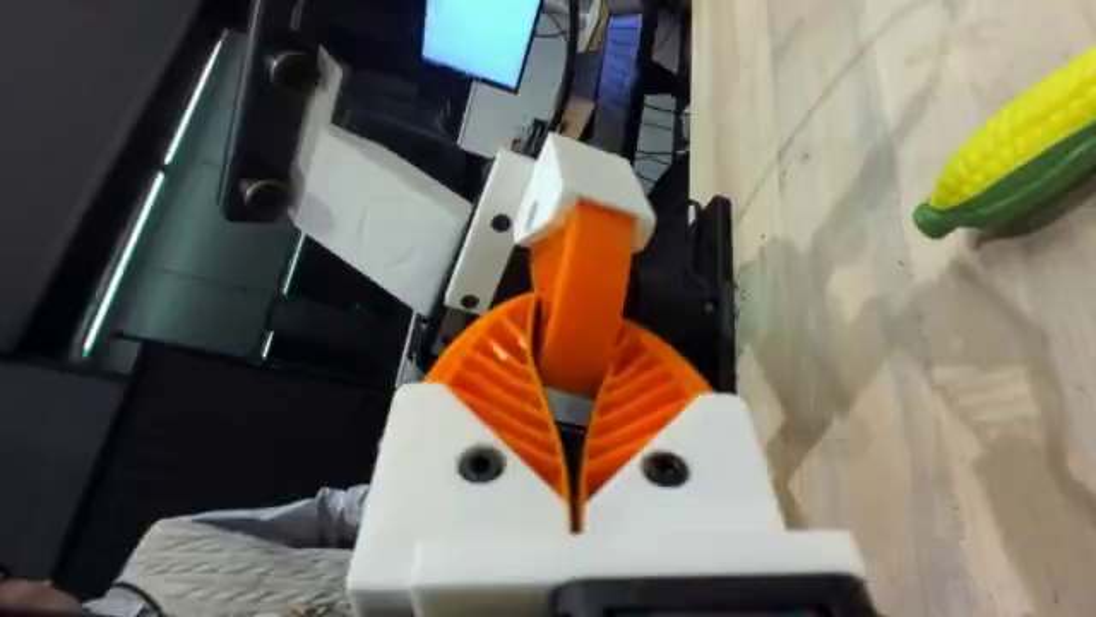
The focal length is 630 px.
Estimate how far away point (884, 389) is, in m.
0.278
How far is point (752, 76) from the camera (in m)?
0.498
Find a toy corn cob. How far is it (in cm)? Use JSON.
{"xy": [1024, 156], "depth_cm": 20.2}
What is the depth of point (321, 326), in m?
4.021
